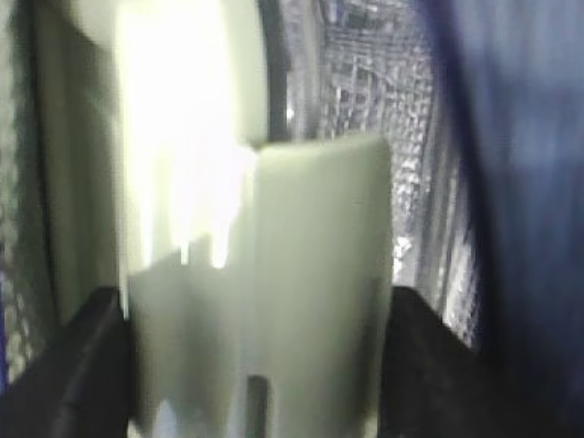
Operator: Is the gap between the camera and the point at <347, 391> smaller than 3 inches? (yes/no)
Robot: no
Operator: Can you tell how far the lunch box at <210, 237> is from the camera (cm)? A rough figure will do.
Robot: 9 centimeters
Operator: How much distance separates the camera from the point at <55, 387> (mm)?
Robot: 86 millimeters
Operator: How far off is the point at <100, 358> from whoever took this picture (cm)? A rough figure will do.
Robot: 9 centimeters
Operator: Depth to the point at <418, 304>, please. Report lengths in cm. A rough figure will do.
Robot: 11 centimeters
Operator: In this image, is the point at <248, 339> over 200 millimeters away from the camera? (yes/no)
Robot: no
